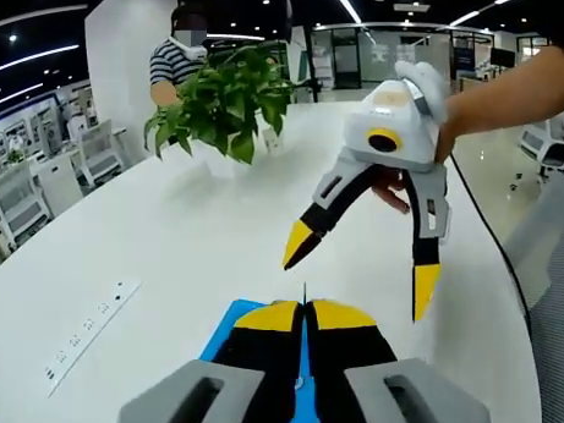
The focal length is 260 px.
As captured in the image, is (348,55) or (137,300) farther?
(348,55)

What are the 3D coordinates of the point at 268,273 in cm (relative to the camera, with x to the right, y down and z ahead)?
(-2.1, 9.3, 38.0)

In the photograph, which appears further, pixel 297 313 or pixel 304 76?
pixel 304 76

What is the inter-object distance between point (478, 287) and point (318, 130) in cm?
88.4

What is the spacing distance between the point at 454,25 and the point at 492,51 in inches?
62.27

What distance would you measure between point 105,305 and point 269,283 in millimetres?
284

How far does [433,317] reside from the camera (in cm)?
25.8

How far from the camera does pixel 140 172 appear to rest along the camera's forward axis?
2.922 feet

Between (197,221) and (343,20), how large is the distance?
6082mm

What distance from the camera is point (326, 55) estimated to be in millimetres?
5128

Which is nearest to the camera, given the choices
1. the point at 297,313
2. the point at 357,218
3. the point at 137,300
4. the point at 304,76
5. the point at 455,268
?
the point at 297,313

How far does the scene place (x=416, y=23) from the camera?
4072 millimetres

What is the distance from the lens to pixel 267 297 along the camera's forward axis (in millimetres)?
340

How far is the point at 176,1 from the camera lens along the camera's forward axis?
254.0cm

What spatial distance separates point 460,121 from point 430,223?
11.9cm

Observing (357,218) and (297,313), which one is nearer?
(297,313)

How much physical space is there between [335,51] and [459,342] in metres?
6.238

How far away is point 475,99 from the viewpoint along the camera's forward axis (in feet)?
0.633

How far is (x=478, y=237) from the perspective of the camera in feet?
1.129

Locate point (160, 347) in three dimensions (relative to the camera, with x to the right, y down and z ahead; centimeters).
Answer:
(-15.9, 18.0, 27.6)

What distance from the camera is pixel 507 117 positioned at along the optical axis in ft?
0.587

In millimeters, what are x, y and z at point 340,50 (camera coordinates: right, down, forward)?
(1309, -3681, 4996)

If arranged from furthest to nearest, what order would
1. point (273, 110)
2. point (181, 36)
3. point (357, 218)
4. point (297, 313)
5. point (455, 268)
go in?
1. point (181, 36)
2. point (273, 110)
3. point (357, 218)
4. point (455, 268)
5. point (297, 313)
